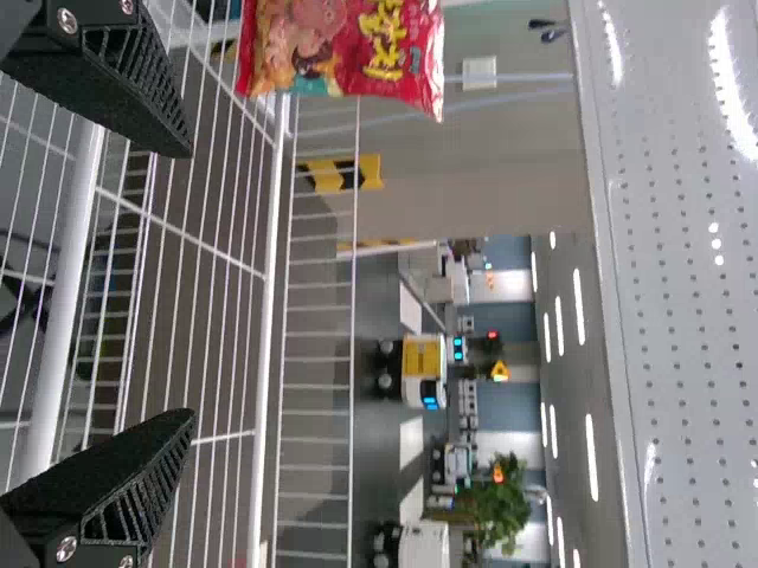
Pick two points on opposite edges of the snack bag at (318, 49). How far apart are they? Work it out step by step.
Physical span ≈ 22.2 cm
Edges: (239, 43), (442, 60)
Span in the image = √((442 - 239)² + (60 - 43)²) = 204 px
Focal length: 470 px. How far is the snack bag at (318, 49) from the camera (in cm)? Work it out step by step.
Depth = focal length × physical span / span in the image = 470 × 22.2 / 204 = 51.1 cm
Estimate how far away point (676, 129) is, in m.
0.463
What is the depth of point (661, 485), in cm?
39.9
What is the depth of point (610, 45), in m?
0.496
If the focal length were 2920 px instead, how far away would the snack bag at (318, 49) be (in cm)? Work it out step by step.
Depth = focal length × physical span / span in the image = 2920 × 22.2 / 204 = 317.8 cm
